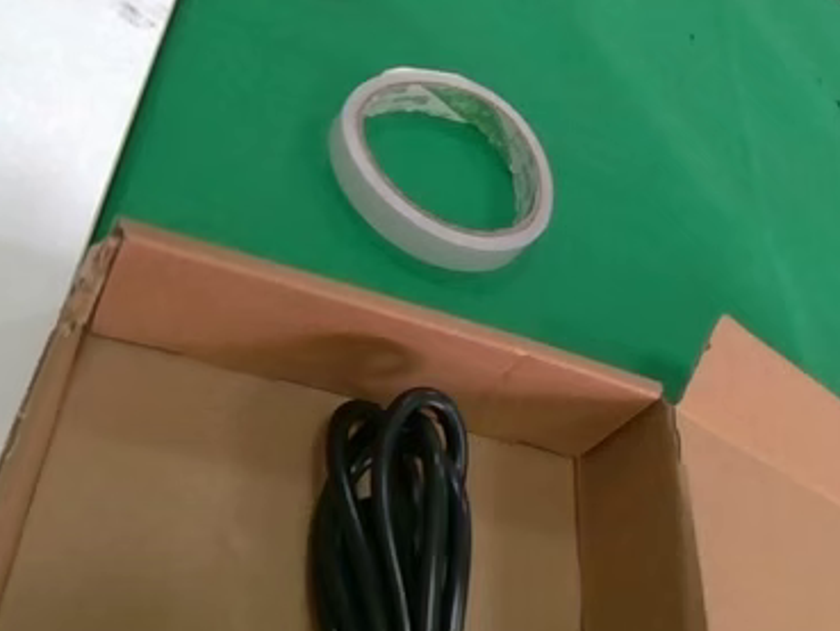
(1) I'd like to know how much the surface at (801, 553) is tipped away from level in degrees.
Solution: approx. 17°
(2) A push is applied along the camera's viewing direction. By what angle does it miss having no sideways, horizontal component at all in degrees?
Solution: approx. 40°
